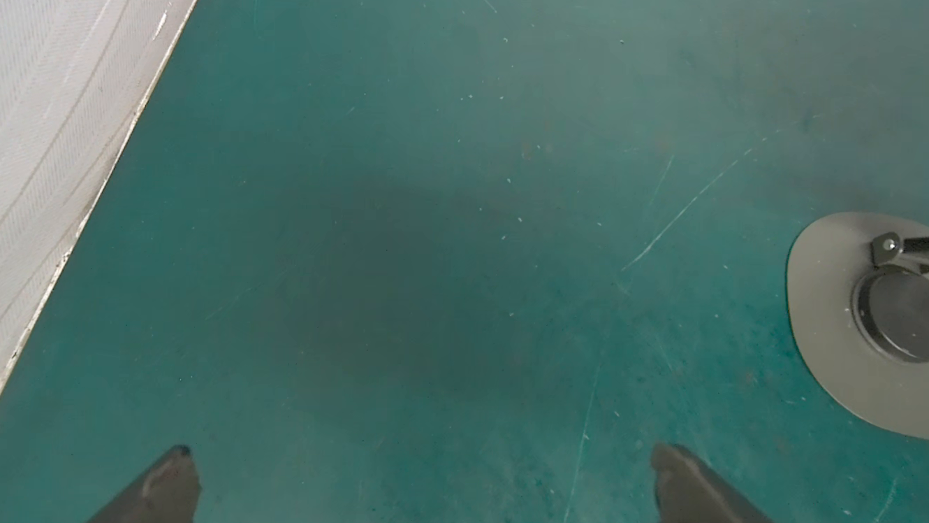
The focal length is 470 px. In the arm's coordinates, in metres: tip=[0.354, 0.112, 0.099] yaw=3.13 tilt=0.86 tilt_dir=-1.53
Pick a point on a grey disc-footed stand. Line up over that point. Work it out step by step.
Grey disc-footed stand: at (909, 300)
Where the gripper would land: (436, 457)
Gap right in the picture ≈ 0.187 m
Gap up in the picture ≈ 0.051 m
Picture right, in the arm's axes = (cos(yaw), sin(yaw)) = (cos(3.13), sin(3.13)) = (-1.000, 0.012)
Picture up, in the arm's axes = (-sin(yaw), cos(yaw)) = (-0.012, -1.000)
Move = gap right × picture right + gap up × picture up = 0.187 × (-1.000, 0.012) + 0.051 × (-0.012, -1.000) = (-0.188, -0.049) m
Target = tip + move = (0.354, 0.112) + (-0.188, -0.049) = (0.166, 0.063) m
Distance to move = √((-0.188)² + (-0.049)²) = 0.194 m
Lined up to begin with (within 0.02 m)? 0.194 ≥ 0.02, so no
